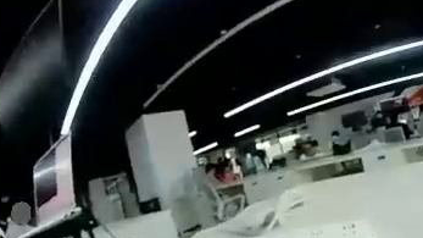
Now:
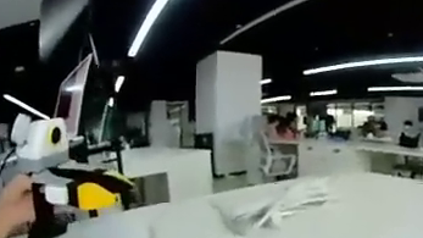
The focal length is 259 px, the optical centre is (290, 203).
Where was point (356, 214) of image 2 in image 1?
[311, 219]
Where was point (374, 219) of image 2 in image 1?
[333, 217]
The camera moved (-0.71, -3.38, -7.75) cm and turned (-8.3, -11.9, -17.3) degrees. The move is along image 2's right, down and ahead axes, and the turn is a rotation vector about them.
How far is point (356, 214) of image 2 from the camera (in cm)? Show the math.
Same point in image 1: (311, 219)
Lens distortion: small
Without the rotation = (311, 219) rotated by (8.3, 11.9, 17.3) degrees = (366, 196)
Shift in y = 196 - 214 = -18 px
Pixels from centre = 196 - 203 = -7 px
Depth = (focal length × move down - pixels from centre × move ahead) / shift = (259 × (-3.38) - (-7) × (-7.75)) / (-18) = (-875.42 - 54.25) / (-18) = -929.67 / (-18) = 51.6 cm
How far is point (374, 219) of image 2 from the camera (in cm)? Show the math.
Same point in image 1: (333, 217)
Lens distortion: small
Without the rotation = (333, 217) rotated by (8.3, 11.9, 17.3) degrees = (389, 201)
Shift in y = 201 - 219 = -18 px
Pixels from centre = 201 - 203 = -2 px
Depth = (focal length × move down - pixels from centre × move ahead) / shift = (259 × (-3.38) - (-2) × (-7.75)) / (-18) = (-875.42 - 15.5) / (-18) = -890.92 / (-18) = 49.5 cm
